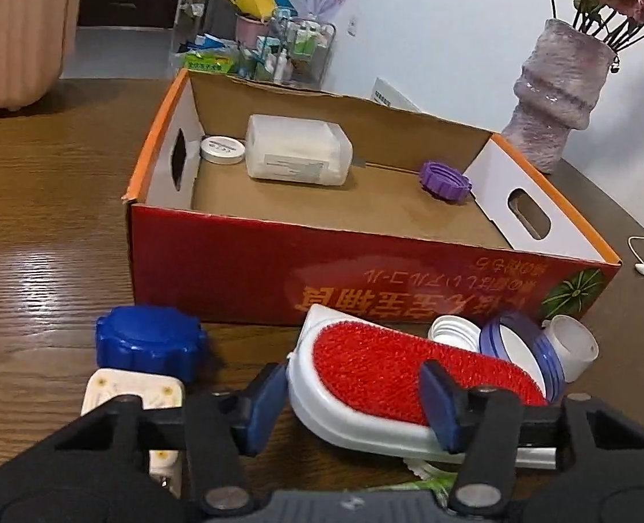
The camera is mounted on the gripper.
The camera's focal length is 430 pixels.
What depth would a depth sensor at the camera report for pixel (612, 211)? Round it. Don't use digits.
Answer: twenty-four inches
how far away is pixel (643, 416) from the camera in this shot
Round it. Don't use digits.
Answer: ten inches
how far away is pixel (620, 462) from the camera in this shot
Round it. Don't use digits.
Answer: two inches
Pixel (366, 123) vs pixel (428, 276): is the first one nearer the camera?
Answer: no
